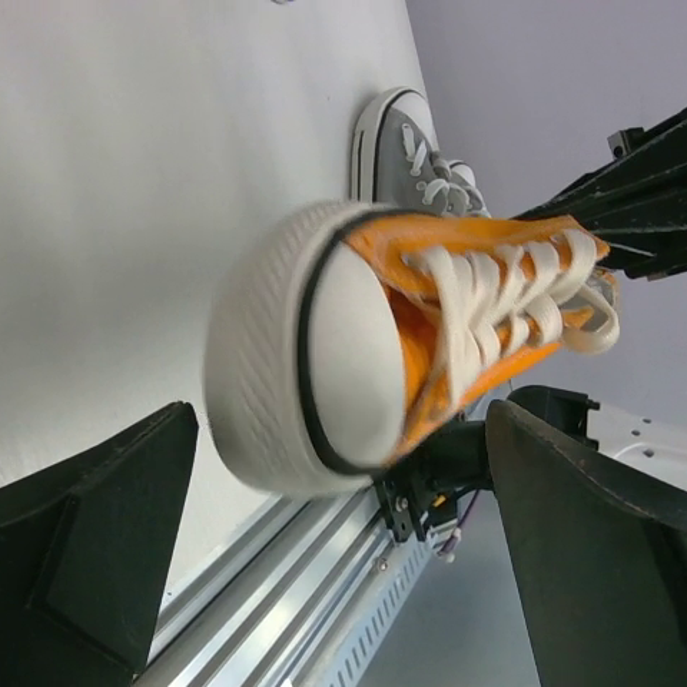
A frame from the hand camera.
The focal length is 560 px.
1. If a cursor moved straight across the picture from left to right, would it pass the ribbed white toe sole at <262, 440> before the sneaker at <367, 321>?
yes
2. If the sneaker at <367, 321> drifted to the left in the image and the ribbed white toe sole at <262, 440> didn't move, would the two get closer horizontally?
yes
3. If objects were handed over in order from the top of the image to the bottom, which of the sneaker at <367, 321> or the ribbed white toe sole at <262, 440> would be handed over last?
the ribbed white toe sole
